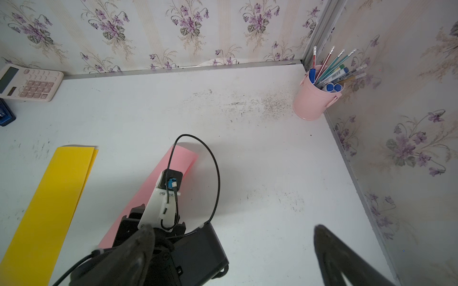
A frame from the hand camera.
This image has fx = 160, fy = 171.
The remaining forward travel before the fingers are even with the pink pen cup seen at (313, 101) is 38 cm.
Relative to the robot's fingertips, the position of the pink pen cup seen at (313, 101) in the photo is higher.
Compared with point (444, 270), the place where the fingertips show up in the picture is higher.
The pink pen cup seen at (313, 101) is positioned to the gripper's right.
